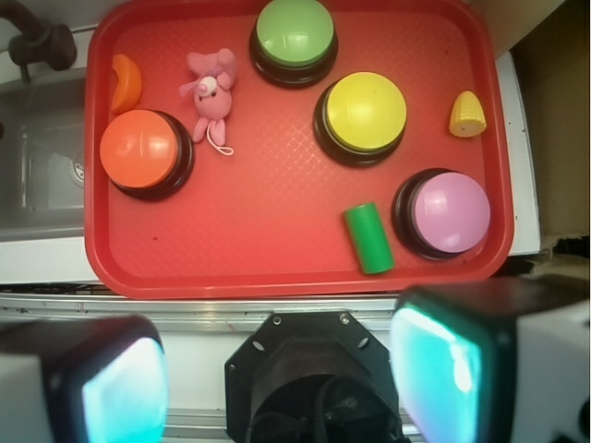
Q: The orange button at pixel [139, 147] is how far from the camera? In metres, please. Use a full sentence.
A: From the viewpoint of this photo, the orange button at pixel [139, 147] is 0.265m away.
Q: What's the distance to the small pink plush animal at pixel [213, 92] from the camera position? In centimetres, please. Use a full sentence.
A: The estimated depth of the small pink plush animal at pixel [213, 92] from the camera is 26.9cm.
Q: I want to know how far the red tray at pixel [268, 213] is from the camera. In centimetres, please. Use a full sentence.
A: The red tray at pixel [268, 213] appears at a camera distance of 29.5cm.
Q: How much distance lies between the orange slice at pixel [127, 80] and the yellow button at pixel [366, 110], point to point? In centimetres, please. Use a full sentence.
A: Measured in 3D, the distance from the orange slice at pixel [127, 80] to the yellow button at pixel [366, 110] is 22.5cm.
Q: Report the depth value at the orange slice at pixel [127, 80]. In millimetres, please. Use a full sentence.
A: The orange slice at pixel [127, 80] has a depth from the camera of 282mm.
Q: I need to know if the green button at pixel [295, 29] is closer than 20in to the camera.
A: Yes.
